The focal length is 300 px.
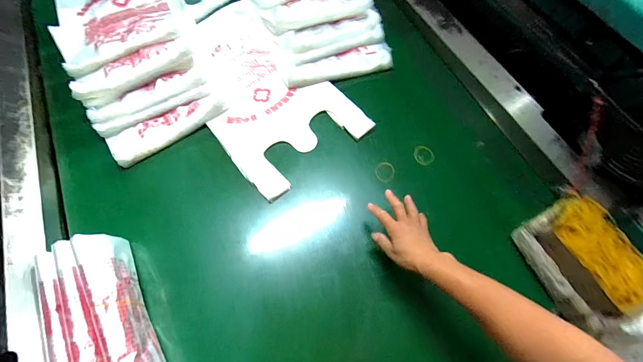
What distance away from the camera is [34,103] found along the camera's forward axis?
2.111ft

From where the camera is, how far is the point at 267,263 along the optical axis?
565 mm

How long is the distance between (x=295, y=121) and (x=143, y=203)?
0.361 meters

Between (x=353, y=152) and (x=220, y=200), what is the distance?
11.78 inches

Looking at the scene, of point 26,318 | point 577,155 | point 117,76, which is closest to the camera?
point 26,318

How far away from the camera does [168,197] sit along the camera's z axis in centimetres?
61.4

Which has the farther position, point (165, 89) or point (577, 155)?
point (165, 89)

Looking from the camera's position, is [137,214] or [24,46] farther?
[24,46]

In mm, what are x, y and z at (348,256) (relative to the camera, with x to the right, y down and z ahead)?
(51, 144, 573)

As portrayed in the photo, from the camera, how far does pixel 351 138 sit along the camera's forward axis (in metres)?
0.670

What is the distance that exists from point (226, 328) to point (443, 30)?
0.809 m

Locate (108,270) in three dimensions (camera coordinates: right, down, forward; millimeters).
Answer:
(-341, 144, 478)

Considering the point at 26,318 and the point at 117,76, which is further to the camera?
the point at 117,76

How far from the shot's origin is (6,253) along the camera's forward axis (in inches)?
18.81

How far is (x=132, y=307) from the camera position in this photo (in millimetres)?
480

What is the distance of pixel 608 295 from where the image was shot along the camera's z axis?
484 millimetres

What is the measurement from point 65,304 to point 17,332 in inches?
2.68

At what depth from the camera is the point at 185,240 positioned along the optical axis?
1.889 ft

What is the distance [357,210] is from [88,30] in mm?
778

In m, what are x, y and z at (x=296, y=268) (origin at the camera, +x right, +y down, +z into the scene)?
(-0.046, 0.163, 0.559)

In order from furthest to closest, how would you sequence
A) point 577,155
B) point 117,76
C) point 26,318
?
point 117,76, point 577,155, point 26,318

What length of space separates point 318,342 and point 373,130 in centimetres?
43.9

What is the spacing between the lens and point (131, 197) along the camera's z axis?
612mm
